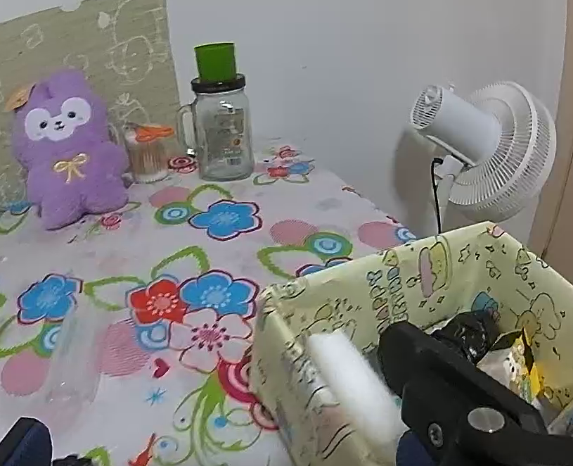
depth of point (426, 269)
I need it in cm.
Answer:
About 28.7 centimeters.
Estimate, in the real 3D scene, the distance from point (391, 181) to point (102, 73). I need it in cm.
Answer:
62.8 centimeters
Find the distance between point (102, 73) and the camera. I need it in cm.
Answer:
57.8 centimeters, roughly.
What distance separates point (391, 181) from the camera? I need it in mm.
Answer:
Point (391, 181) sits about 939 millimeters away.
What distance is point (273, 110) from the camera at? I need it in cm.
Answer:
73.8 centimeters or so.
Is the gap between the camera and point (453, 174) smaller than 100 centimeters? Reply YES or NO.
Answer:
YES
